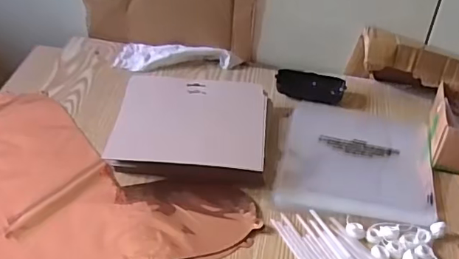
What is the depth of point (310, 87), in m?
0.753
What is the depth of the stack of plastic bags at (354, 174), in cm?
68.0
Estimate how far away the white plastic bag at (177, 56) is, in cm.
78.6
